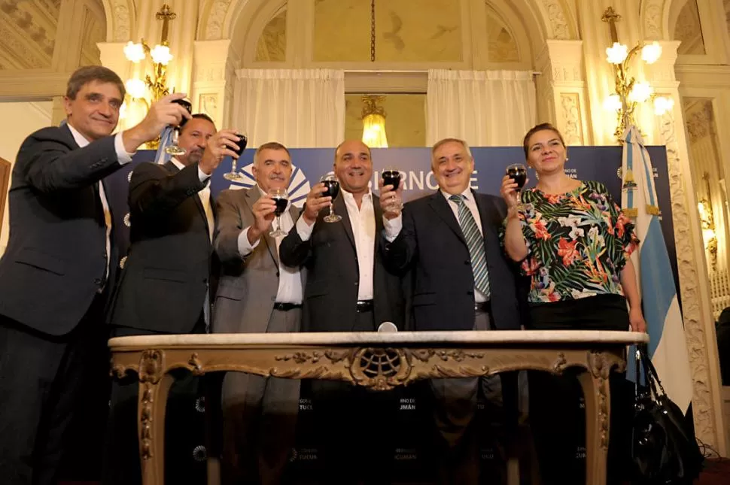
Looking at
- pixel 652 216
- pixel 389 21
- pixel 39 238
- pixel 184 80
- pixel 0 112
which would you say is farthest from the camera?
pixel 0 112

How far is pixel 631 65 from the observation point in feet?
15.6

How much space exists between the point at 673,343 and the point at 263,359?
9.07ft

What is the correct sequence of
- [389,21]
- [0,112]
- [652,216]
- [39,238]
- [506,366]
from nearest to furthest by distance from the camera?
[506,366] < [39,238] < [652,216] < [389,21] < [0,112]

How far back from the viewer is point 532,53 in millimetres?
5605

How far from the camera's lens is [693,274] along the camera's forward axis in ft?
14.2

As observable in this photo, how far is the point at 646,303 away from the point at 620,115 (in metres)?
1.77

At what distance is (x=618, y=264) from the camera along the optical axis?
7.58ft

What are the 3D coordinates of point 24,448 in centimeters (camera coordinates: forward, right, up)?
(168, -97, -59)

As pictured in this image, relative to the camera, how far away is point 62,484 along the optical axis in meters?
3.01

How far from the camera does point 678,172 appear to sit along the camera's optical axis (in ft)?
14.8

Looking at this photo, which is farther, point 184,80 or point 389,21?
point 389,21

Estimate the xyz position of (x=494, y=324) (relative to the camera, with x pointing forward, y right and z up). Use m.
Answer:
(2.29, 0.50, -0.32)

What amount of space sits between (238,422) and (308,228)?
85 cm

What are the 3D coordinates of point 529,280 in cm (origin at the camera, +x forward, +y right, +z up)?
(243, 67, -15)

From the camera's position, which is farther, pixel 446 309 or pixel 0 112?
pixel 0 112

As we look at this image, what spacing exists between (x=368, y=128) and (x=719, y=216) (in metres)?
3.26

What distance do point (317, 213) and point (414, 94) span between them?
3708mm

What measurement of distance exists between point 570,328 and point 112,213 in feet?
5.63

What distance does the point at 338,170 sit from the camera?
2682 mm

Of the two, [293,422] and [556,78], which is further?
[556,78]

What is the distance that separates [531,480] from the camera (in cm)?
231

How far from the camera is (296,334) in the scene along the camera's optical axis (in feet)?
4.81
